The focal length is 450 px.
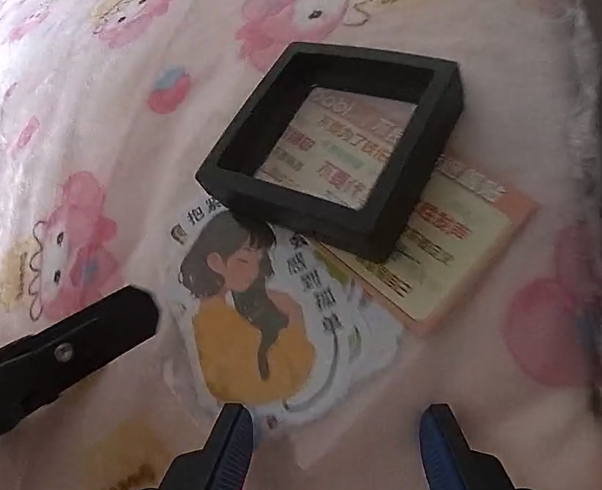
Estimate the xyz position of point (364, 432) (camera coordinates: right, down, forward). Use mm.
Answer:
(18, 53, 119)

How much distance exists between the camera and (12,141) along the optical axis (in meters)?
0.28

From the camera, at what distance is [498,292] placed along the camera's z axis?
0.12 meters

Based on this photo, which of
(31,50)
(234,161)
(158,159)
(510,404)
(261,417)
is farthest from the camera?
(31,50)

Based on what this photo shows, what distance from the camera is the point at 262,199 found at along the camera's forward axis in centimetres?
14.7

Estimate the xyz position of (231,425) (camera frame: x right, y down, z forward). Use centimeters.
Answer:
(-1.8, 4.4, 10.3)

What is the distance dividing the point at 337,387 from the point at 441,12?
0.540 feet

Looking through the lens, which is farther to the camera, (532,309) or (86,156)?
(86,156)

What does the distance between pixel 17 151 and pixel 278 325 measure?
0.823 ft

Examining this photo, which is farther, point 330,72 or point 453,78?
point 330,72

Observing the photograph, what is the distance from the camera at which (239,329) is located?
0.487 ft

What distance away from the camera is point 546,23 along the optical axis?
158 millimetres

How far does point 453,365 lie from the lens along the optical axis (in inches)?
4.65

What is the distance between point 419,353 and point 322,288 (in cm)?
3.8

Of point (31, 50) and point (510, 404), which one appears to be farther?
point (31, 50)

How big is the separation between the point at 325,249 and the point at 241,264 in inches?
1.24

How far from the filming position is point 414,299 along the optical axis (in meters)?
0.13

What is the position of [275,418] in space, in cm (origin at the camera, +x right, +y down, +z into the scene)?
(-0.8, 5.3, 13.1)

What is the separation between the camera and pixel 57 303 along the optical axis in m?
0.19

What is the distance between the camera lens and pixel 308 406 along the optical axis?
0.421ft

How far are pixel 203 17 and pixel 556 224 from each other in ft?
0.75

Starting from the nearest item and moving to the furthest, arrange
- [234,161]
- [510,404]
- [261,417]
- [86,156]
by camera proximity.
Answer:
[510,404] → [261,417] → [234,161] → [86,156]

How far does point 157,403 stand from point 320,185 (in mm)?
97
